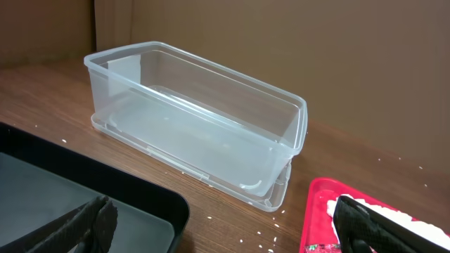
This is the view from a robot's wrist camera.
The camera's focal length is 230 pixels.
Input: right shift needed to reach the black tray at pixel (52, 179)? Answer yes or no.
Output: no
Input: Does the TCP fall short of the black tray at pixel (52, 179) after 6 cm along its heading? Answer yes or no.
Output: yes
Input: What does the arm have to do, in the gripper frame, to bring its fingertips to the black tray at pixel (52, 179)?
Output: left: 20.4 cm, down: 10.0 cm, forward: 14.1 cm
